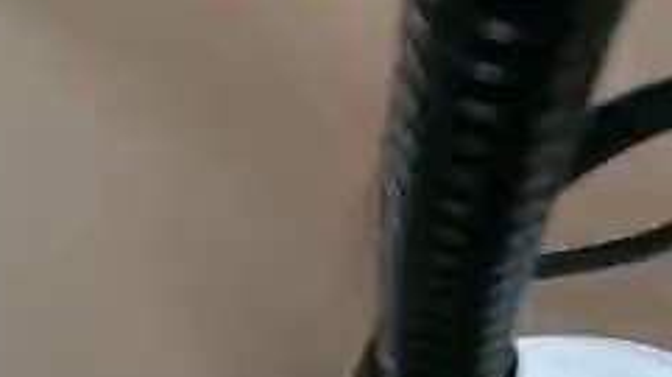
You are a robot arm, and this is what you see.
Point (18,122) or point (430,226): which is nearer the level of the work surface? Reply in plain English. It's point (18,122).
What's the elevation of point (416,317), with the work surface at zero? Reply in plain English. It's 14.7 cm up.
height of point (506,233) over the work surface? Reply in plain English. Its height is 15.8 cm.
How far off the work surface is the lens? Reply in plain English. The camera is at 20.8 cm.
